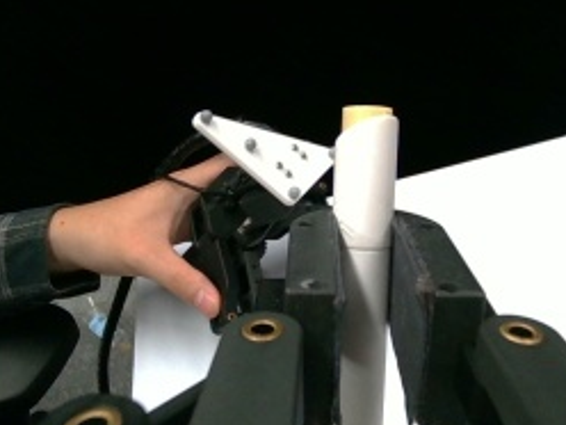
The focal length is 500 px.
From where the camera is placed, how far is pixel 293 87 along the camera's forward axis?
1.108 metres

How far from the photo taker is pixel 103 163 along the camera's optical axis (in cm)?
112.9

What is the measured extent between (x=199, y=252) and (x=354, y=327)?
9.06 inches

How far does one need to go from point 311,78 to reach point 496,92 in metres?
0.479

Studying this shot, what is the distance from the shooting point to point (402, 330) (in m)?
0.086

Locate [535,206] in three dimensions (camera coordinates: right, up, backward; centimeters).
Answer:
(21.4, 0.5, -40.7)

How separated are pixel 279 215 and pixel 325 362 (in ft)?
0.803

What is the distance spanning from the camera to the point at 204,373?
0.333 metres

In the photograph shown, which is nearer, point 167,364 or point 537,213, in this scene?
point 167,364

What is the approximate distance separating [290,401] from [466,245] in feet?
1.176

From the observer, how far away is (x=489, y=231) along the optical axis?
39.1cm

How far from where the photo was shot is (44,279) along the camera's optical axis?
0.329 metres

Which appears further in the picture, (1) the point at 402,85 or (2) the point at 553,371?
(1) the point at 402,85

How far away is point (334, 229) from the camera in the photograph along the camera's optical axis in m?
0.095

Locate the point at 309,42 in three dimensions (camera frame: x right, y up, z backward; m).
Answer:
(0.058, 0.363, -1.058)

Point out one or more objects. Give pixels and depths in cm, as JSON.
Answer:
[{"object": "stick", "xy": [361, 204], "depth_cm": 9.5}]

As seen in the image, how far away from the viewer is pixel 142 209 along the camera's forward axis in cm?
32.5

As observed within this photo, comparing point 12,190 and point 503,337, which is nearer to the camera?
point 503,337
